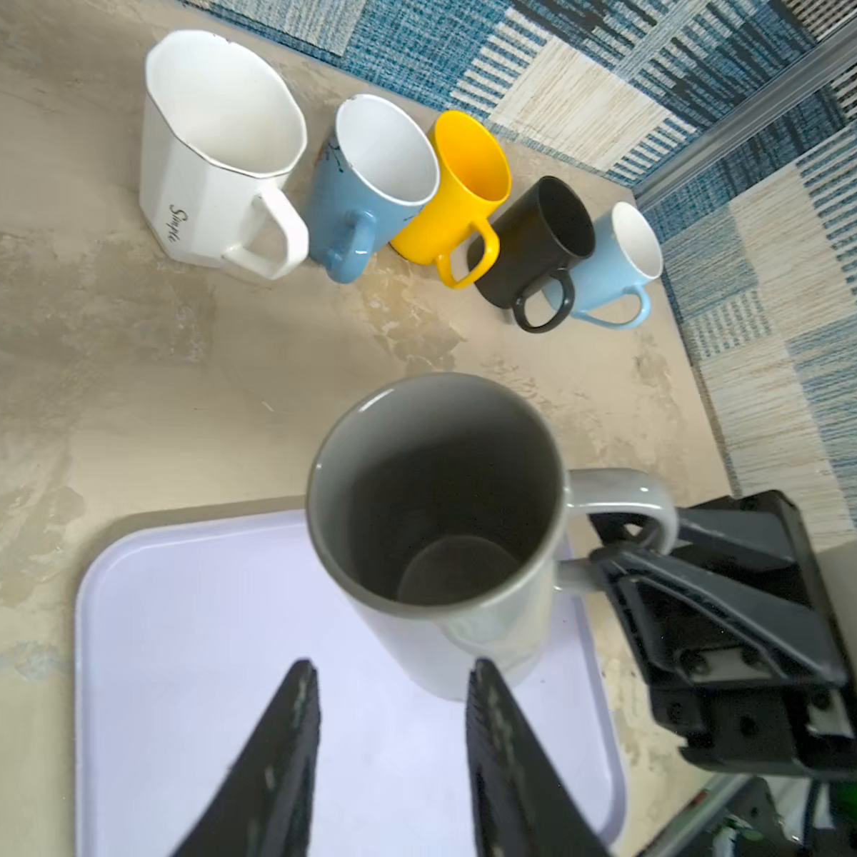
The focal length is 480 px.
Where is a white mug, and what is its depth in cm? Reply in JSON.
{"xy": [223, 141], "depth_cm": 29.6}
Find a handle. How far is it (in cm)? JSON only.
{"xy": [271, 269], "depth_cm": 28.9}
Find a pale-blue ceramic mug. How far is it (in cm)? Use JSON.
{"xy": [613, 275], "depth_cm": 48.6}
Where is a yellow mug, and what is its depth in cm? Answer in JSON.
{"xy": [428, 233], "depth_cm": 40.2}
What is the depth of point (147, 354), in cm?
30.1
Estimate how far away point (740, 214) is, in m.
0.71
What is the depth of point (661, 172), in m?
0.77
